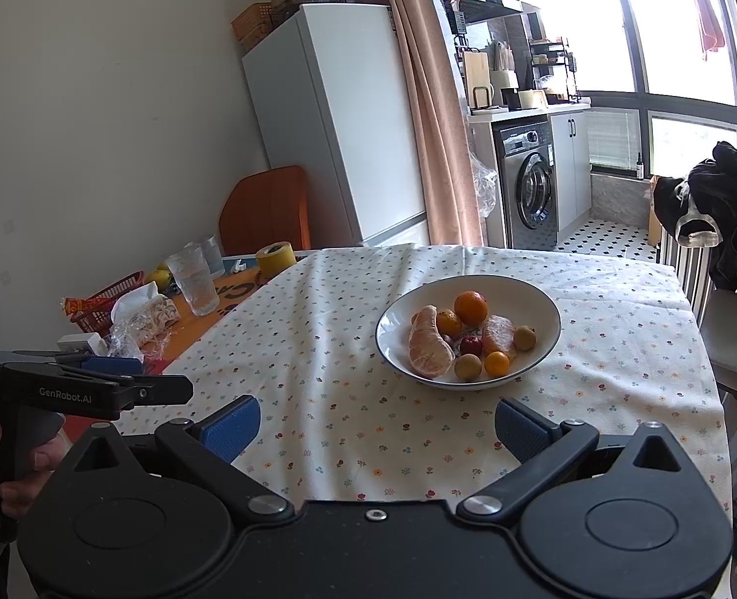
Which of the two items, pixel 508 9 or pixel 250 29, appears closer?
pixel 250 29

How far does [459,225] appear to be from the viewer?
143.7 centimetres

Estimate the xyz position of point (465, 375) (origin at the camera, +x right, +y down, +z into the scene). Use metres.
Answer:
(0.096, 0.075, 0.350)

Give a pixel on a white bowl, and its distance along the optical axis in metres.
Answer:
(537, 301), 0.400 metres

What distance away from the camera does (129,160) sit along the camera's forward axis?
1.138 meters

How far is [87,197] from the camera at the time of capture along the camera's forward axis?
1059 millimetres

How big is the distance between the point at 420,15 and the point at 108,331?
4.760 feet

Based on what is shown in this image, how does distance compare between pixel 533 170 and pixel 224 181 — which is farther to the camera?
pixel 533 170

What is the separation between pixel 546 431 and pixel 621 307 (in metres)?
0.410

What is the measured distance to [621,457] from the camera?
61 millimetres

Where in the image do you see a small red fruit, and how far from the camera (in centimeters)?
(472, 345), 38.0 centimeters

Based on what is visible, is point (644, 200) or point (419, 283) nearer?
point (419, 283)

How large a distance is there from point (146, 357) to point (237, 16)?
141.1cm

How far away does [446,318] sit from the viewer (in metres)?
0.408

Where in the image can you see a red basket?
(105, 308)

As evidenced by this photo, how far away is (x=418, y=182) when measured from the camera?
135.8cm

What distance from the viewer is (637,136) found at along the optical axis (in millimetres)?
1962

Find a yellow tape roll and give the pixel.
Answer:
[277,259]

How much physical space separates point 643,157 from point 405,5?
2095mm

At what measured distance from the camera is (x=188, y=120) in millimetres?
1248

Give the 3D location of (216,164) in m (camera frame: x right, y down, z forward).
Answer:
(-0.639, -0.568, 1.376)
